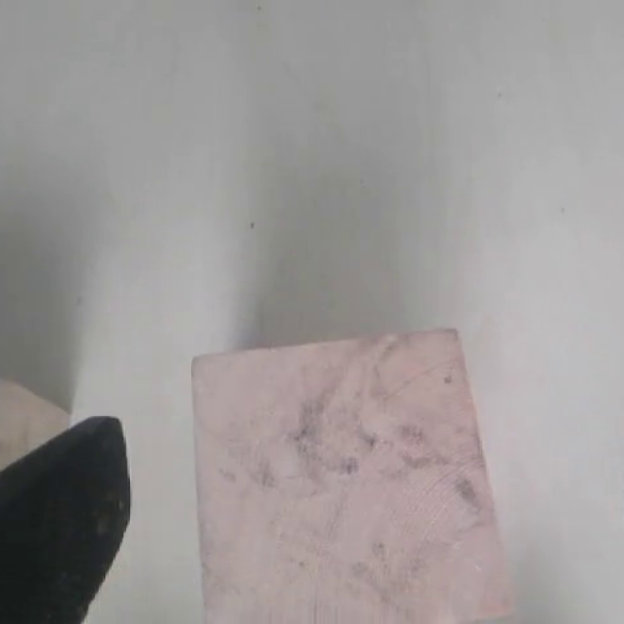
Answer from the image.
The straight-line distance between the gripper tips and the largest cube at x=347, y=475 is 57mm.
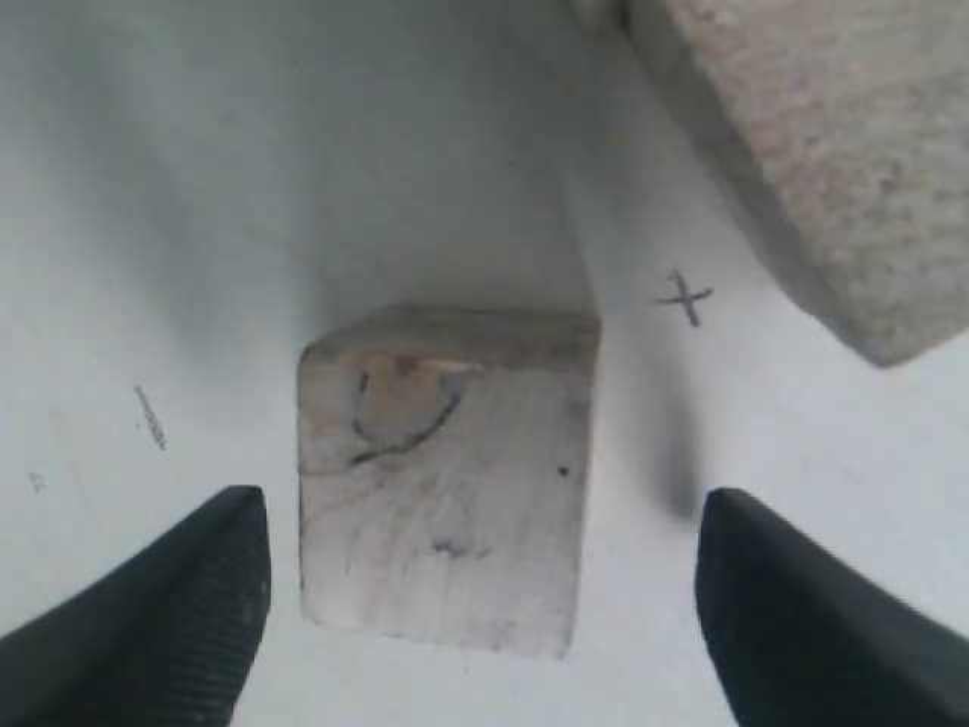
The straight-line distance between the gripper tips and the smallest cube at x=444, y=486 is 25mm.
